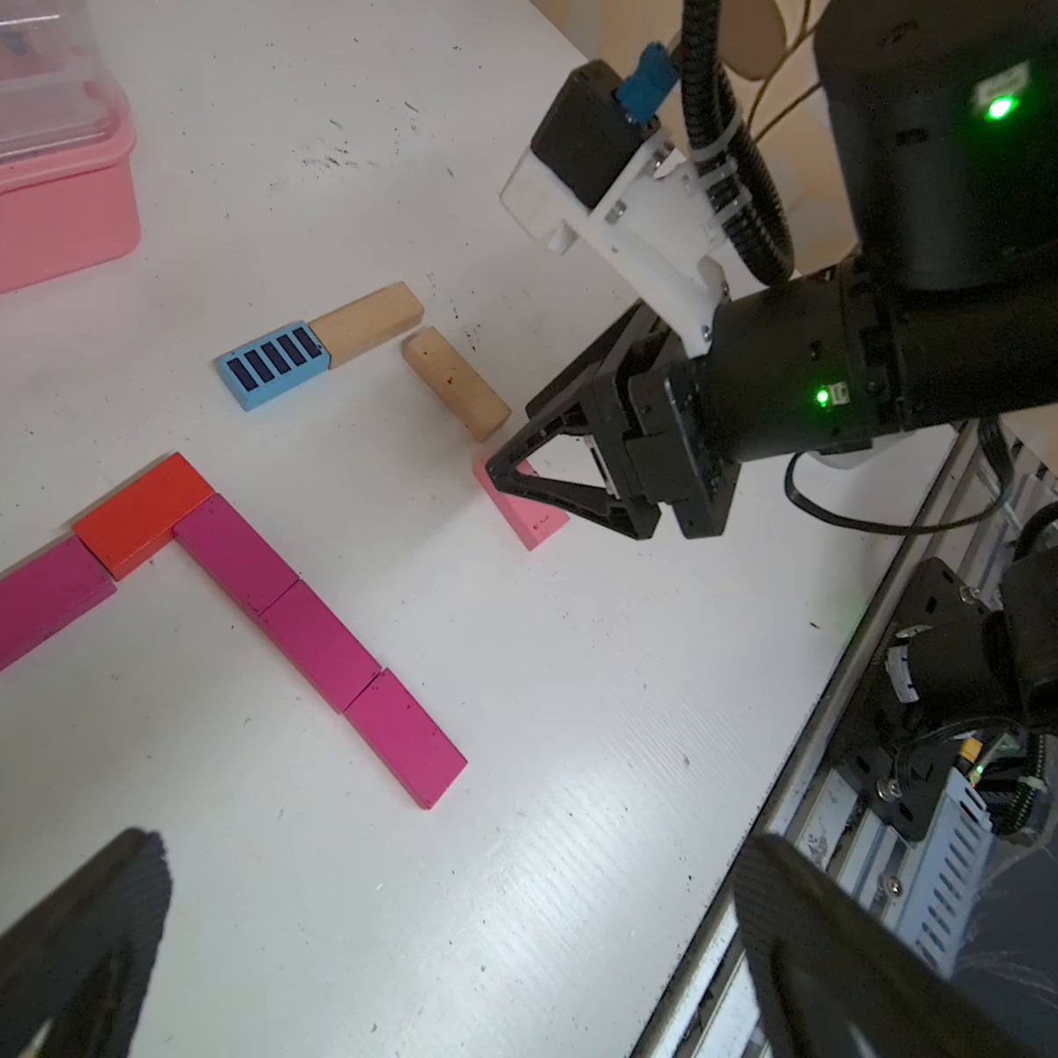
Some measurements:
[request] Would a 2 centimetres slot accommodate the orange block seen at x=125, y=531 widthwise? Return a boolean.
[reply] False
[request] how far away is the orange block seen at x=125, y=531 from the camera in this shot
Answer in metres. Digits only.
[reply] 0.280
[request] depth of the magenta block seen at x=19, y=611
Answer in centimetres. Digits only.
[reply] 25.8
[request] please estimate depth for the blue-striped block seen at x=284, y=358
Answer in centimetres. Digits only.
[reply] 34.1
